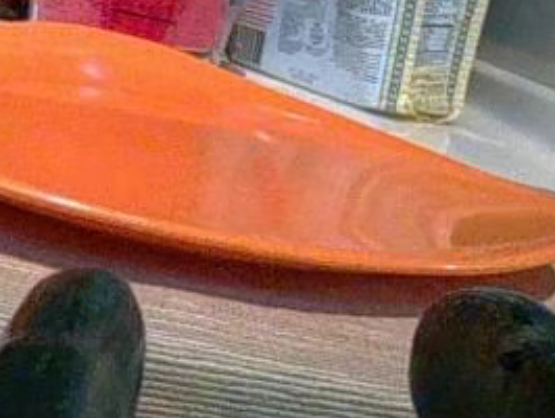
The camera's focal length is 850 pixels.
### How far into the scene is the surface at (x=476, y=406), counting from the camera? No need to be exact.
90 mm

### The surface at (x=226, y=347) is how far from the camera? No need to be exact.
143 mm

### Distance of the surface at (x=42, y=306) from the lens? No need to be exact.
88 mm

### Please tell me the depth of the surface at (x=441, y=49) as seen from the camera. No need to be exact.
496 mm

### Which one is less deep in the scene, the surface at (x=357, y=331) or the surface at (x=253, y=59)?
the surface at (x=357, y=331)

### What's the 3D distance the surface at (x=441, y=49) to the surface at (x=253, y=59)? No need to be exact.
119 mm

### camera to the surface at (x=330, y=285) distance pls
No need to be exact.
184 mm

